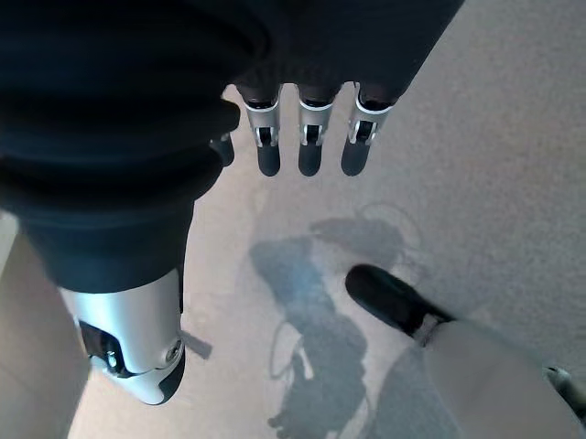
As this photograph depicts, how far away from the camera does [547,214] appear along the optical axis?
1.333 ft

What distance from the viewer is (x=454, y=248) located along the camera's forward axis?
0.44 metres

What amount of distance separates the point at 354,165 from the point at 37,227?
160 mm

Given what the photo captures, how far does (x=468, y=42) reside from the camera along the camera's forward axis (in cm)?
45.7

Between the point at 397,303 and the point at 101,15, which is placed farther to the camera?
the point at 397,303

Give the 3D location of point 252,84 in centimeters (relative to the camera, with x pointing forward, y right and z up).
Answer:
(10.3, -0.9, 5.3)

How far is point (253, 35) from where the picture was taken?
2.57 inches

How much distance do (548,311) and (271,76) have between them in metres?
0.51

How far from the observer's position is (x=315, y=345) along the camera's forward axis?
1.616 ft

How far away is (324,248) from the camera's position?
49.7 cm

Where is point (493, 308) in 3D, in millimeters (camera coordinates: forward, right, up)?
(418, 312, -111)

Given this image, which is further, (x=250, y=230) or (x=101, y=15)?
(x=250, y=230)

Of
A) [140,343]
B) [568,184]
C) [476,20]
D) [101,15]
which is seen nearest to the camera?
[101,15]

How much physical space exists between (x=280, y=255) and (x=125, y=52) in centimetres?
47.6

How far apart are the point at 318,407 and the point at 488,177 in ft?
1.48

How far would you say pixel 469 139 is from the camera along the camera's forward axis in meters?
0.44

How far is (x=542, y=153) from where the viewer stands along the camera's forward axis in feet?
1.36

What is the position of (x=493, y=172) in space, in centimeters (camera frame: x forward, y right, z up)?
(43.0, 32.0, 8.9)

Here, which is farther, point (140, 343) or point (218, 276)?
point (218, 276)

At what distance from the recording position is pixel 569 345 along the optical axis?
38.7 centimetres

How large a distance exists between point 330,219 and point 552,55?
0.41 m

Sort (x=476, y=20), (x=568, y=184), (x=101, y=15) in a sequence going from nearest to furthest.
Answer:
(x=101, y=15) < (x=568, y=184) < (x=476, y=20)

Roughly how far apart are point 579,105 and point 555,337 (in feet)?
1.08
